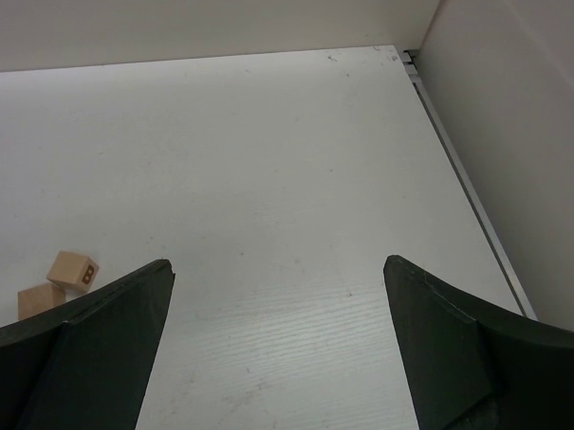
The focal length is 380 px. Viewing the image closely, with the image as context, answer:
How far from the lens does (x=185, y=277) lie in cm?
39.3

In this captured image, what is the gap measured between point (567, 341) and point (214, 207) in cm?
39.5

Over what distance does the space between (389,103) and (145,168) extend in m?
0.343

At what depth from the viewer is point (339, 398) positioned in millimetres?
344

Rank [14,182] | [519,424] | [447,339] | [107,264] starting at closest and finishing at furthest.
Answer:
[519,424]
[447,339]
[107,264]
[14,182]

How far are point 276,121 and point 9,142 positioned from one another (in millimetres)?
333

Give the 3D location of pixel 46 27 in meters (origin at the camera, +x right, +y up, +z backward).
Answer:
(-0.305, 0.237, -0.473)

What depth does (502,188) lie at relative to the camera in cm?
47.9

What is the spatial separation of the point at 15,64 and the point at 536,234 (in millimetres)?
706

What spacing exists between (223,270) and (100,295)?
11.76 inches

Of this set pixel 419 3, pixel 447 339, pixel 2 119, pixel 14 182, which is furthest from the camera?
pixel 419 3

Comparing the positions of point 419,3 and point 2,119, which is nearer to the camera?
point 2,119

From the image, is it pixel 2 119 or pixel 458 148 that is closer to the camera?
pixel 2 119

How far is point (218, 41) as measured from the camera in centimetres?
53.4

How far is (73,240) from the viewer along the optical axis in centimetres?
40.5

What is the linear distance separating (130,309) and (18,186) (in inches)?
16.65

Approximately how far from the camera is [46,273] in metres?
0.386

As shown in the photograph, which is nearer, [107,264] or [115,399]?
[115,399]

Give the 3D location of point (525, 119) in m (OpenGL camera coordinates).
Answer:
(0.277, 0.111, -0.429)

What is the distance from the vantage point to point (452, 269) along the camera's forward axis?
16.25 inches

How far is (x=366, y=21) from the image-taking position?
0.547 metres

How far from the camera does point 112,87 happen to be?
1.693 feet

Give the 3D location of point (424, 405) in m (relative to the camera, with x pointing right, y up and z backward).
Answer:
(0.039, -0.055, -0.106)
